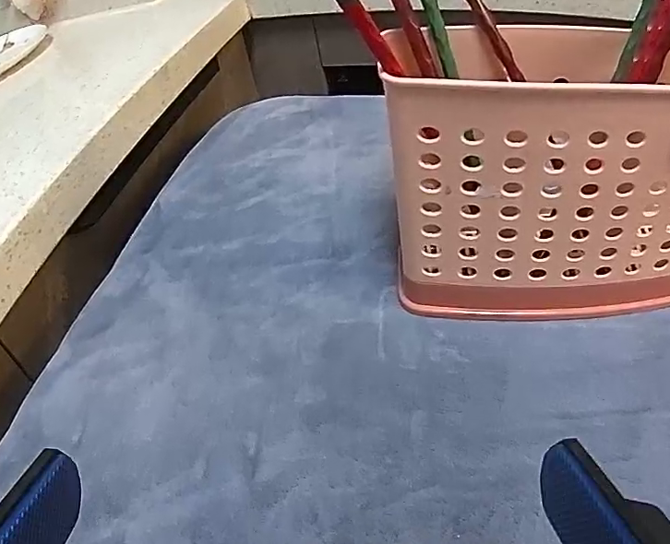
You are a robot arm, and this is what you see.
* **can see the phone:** no
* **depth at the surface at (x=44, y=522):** 0.087 m
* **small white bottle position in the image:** not in this picture
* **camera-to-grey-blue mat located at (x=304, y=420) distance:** 0.282 m
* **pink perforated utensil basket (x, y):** (x=557, y=184)
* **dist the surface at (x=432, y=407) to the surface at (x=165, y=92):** 0.395 m
